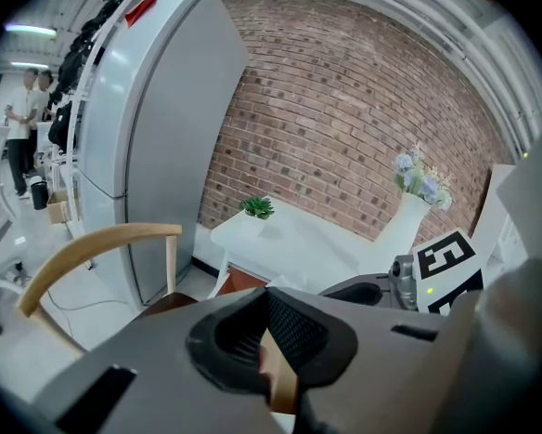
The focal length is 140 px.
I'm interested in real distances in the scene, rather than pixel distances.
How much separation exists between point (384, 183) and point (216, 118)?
1.014 meters

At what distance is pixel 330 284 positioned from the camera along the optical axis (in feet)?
0.819

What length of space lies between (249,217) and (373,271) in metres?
0.333

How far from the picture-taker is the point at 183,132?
47.2 centimetres

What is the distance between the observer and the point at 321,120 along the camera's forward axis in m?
0.669

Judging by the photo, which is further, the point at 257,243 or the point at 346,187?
the point at 346,187

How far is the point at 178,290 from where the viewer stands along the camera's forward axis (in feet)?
2.616

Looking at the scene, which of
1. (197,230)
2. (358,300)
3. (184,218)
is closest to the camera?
(358,300)

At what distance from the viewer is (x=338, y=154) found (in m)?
0.706

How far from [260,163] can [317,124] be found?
39.1cm

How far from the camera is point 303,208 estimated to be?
81.9 cm

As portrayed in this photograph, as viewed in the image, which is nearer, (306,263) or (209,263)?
(306,263)

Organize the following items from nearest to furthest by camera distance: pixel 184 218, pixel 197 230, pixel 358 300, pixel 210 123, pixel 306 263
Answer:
pixel 358 300, pixel 306 263, pixel 210 123, pixel 184 218, pixel 197 230

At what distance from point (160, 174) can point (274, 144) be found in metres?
0.594

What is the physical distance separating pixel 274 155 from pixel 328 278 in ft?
2.284

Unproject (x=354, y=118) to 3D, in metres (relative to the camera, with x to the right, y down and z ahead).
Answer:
(0.469, -0.551, 0.633)

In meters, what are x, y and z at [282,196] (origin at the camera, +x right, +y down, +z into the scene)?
(0.069, -0.121, 0.821)

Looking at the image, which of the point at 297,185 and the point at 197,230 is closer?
the point at 297,185

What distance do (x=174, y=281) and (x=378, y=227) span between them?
3.540ft

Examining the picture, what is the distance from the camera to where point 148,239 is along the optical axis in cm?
26.9

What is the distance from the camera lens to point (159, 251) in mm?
599

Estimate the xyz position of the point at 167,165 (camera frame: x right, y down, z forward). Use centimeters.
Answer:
(-42.1, -21.2, 47.5)

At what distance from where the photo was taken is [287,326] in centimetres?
7.3
